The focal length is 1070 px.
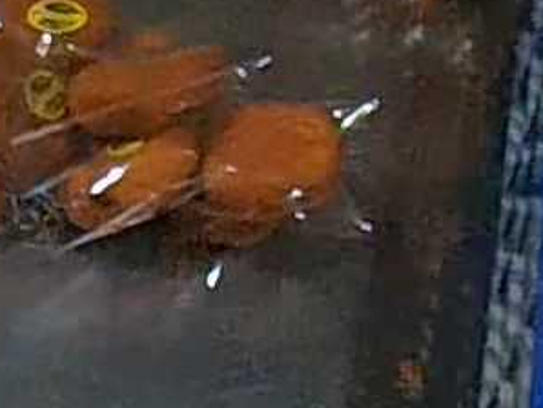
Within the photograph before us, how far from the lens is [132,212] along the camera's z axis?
2.235 ft

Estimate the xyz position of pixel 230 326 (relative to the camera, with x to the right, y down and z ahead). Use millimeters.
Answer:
(-26, 78, 674)

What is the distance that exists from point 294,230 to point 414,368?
11.3 cm

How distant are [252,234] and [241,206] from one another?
0.061 feet

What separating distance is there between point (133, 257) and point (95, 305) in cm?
3.9

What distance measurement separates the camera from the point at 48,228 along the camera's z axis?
2.233ft

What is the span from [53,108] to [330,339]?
0.231 metres

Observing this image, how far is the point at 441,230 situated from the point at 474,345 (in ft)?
0.249

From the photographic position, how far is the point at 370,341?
0.665 m

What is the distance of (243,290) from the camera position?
676 mm

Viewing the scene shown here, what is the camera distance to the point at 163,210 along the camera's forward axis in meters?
0.681

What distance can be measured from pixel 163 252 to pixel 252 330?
0.076 m

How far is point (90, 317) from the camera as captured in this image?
673mm

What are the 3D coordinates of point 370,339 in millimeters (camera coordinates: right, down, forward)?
(61, 84, 666)

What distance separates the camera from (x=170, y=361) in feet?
2.179

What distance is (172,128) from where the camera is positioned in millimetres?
686

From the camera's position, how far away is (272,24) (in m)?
0.972

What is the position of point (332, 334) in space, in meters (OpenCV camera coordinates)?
(0.038, 0.081, 0.664)
